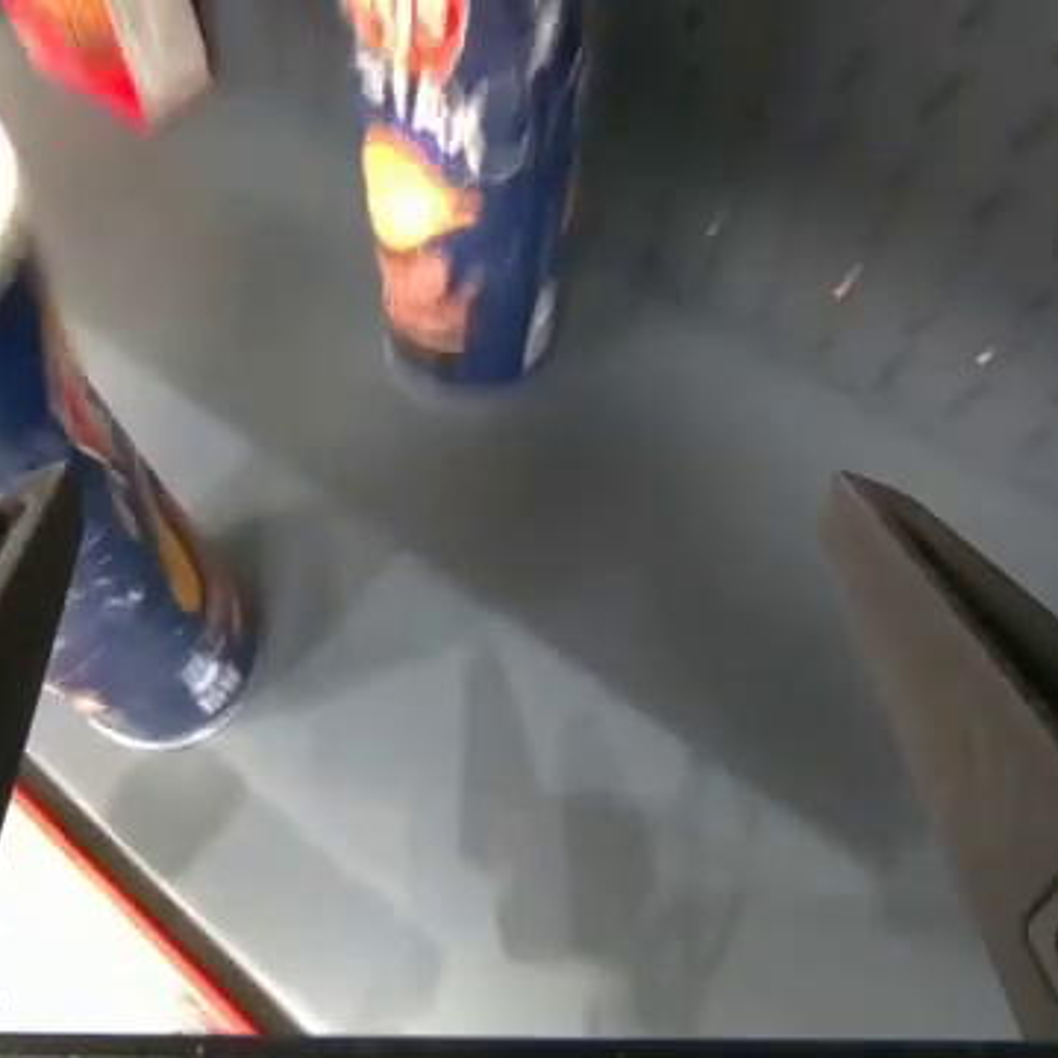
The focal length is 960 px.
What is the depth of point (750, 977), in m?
0.28
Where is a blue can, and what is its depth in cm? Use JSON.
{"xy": [468, 63], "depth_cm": 24.6}
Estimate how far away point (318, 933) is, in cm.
29.6
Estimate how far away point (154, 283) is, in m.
0.46
